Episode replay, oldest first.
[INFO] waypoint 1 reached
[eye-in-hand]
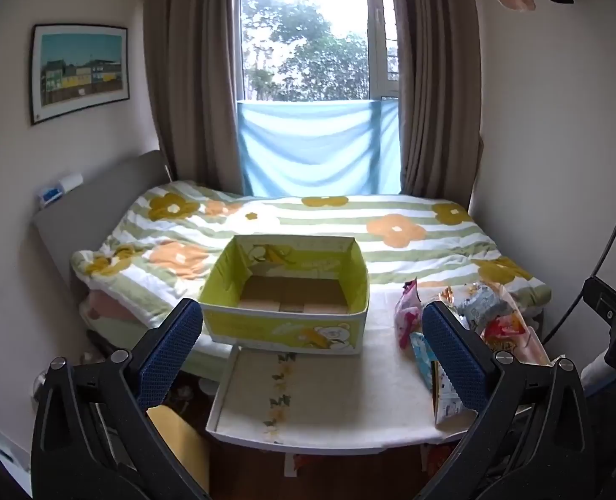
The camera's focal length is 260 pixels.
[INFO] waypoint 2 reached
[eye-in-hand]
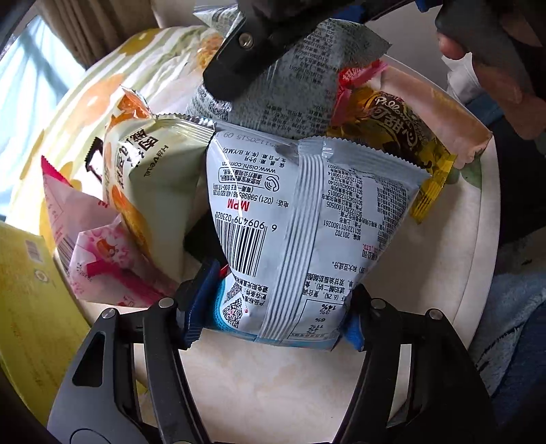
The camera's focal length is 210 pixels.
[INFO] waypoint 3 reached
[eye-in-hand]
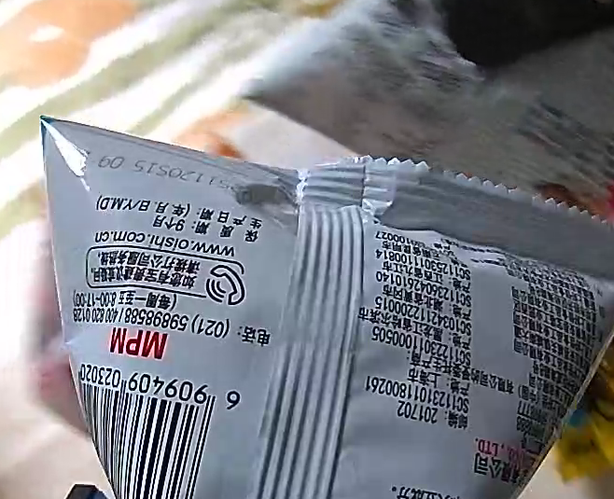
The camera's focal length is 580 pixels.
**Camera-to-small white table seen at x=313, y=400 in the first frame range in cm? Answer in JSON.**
{"result_cm": 40.9}

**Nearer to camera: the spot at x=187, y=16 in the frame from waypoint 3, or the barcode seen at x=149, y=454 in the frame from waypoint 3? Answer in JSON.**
{"result": "barcode seen at x=149, y=454 in the frame from waypoint 3"}

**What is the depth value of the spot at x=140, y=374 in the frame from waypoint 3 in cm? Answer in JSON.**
{"result_cm": 7.0}

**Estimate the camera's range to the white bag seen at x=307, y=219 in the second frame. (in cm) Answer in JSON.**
{"result_cm": 7.4}

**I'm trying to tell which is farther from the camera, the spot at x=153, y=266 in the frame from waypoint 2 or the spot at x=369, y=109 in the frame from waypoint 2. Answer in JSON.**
{"result": "spot at x=369, y=109 in the frame from waypoint 2"}

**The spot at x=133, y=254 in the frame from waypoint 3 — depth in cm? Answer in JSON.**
{"result_cm": 7.5}

